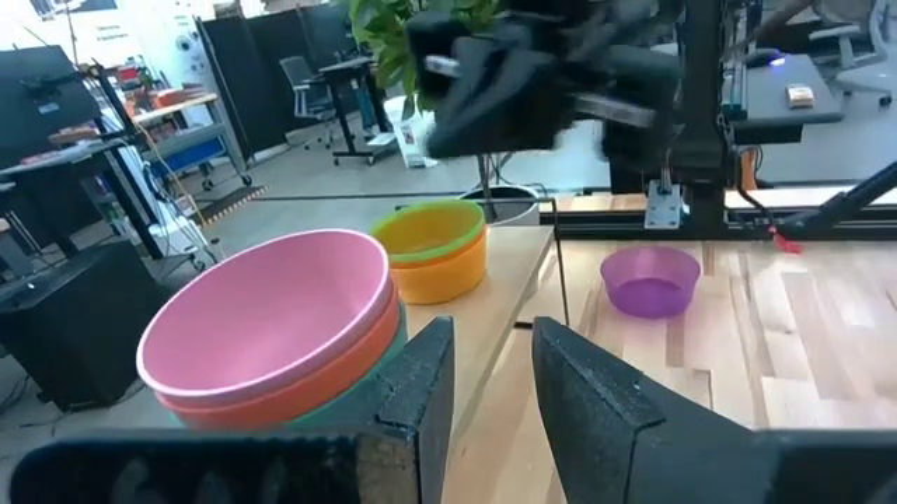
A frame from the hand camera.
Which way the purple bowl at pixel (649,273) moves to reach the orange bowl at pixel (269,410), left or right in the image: left.
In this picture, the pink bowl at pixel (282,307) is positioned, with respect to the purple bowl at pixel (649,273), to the left.
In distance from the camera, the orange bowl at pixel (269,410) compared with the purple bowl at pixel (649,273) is closer.
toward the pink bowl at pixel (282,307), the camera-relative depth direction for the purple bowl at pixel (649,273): closer
